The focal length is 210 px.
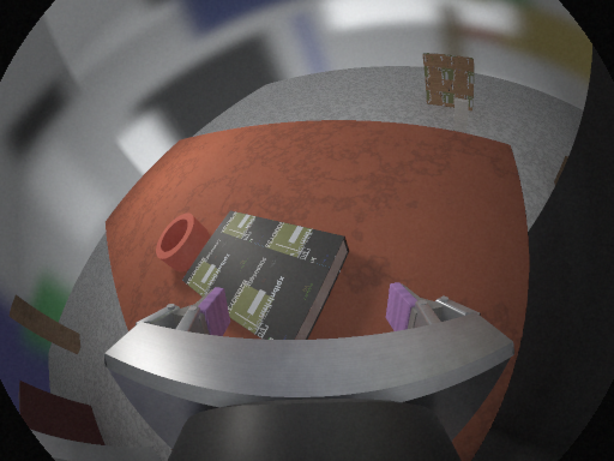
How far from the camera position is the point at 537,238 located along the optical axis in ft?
1.034

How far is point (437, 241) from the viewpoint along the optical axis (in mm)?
233

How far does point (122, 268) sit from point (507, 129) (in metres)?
2.719

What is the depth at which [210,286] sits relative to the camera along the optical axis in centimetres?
26.1

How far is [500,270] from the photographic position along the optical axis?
17.7 cm

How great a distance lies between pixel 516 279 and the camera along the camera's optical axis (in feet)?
0.529

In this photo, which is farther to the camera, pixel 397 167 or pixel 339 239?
pixel 397 167

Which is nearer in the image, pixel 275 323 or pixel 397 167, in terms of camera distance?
pixel 275 323

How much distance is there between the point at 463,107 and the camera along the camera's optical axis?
3.732 feet

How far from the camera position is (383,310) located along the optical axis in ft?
0.687

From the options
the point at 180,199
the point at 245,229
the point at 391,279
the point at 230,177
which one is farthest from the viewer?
the point at 180,199

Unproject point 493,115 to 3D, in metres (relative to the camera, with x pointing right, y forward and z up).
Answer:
(1.897, 1.333, 1.165)

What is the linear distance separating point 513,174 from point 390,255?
0.293m

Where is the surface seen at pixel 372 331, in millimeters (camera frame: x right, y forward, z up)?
(69, 199, -107)

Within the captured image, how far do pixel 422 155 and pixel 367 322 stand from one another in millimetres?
305

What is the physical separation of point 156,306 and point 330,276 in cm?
33.9

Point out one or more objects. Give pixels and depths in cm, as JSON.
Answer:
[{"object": "book", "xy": [270, 273], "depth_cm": 24.5}]

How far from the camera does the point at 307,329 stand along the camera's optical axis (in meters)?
0.215
